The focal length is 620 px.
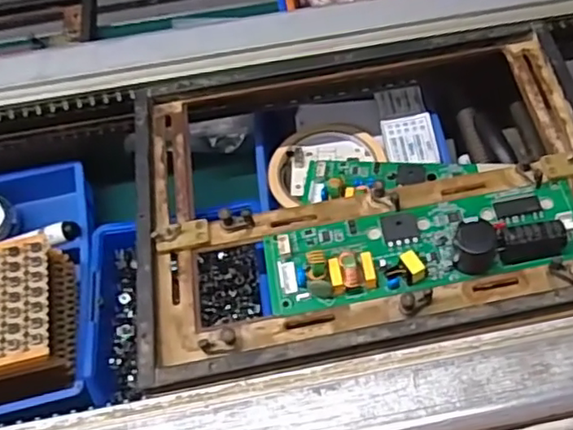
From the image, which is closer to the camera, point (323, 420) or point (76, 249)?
point (323, 420)

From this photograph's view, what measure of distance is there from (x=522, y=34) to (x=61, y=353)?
1.286ft

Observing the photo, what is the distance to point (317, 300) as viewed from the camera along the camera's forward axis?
354mm

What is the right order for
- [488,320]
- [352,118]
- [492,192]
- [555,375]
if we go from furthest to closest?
1. [352,118]
2. [492,192]
3. [488,320]
4. [555,375]

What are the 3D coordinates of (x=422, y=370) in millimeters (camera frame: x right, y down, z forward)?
(71, 80, 309)

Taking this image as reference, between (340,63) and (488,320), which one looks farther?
(340,63)

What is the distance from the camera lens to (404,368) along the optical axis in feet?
1.021

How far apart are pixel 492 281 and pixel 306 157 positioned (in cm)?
21.1

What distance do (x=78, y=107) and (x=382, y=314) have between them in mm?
279

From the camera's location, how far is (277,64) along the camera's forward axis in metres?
0.456

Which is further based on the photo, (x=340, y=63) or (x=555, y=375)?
(x=340, y=63)

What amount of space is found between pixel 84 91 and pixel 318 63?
170mm

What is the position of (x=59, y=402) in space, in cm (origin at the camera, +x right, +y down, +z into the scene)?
(-14.5, 12.3, 42.1)

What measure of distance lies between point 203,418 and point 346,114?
0.301 metres

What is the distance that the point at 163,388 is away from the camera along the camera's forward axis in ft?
1.105

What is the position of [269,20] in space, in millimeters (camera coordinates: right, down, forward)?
(-11, -150, 494)

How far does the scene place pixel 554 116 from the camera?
403mm

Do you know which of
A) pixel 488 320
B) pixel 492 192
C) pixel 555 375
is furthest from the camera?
pixel 492 192

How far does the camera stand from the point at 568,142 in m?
0.387

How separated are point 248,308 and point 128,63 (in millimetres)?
199

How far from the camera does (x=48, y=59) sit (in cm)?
48.4

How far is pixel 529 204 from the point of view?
366 mm

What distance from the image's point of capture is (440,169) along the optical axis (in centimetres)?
46.5
